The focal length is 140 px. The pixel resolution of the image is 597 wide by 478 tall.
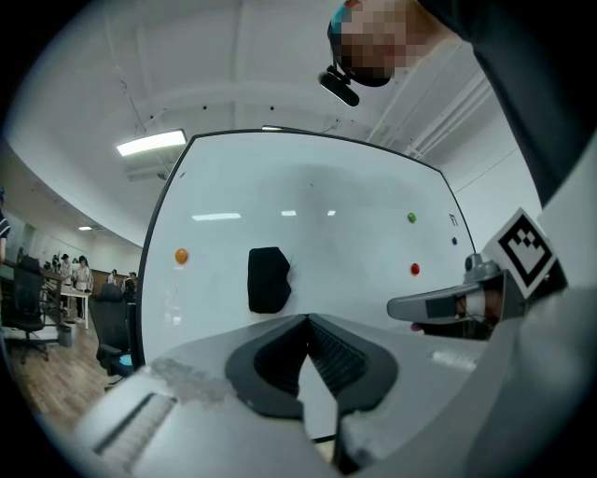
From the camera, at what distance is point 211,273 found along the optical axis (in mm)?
243

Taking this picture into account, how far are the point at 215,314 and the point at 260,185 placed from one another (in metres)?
0.298

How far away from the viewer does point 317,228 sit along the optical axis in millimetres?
307

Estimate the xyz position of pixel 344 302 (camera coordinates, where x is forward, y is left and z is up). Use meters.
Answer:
(0.261, -0.088, -0.122)

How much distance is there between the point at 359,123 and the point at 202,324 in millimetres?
2737

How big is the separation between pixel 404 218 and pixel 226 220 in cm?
47.8

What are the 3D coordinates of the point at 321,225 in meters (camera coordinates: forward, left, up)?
(0.311, -0.047, 0.035)

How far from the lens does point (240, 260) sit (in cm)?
26.0

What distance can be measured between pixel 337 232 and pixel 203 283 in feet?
0.973

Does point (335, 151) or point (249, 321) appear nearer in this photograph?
point (249, 321)

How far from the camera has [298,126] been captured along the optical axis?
1836 millimetres

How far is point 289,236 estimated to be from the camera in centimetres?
29.1

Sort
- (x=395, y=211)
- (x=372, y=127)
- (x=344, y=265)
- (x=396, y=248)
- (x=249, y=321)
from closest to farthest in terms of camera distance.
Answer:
(x=249, y=321), (x=344, y=265), (x=396, y=248), (x=395, y=211), (x=372, y=127)

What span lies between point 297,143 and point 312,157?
0.273 ft

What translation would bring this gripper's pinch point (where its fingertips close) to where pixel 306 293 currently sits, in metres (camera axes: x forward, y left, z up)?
(0.147, -0.003, -0.046)

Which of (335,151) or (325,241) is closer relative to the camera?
(325,241)

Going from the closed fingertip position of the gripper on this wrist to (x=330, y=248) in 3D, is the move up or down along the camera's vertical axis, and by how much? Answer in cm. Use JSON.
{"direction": "up", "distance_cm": 3.7}

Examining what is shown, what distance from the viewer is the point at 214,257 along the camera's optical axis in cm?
25.4

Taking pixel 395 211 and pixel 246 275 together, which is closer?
pixel 246 275

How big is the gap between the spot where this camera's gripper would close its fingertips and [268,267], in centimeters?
15.5

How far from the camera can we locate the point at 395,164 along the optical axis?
0.460 meters

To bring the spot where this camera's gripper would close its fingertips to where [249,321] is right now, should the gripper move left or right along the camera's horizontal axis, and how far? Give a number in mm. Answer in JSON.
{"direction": "left", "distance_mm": 100}

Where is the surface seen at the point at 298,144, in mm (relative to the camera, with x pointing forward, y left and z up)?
(404, 5, 315)

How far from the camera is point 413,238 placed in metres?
0.345

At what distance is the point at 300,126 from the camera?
72.30 inches

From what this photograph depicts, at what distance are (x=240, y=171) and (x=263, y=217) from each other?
16.2cm

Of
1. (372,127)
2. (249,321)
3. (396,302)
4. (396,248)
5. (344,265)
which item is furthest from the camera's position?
(372,127)
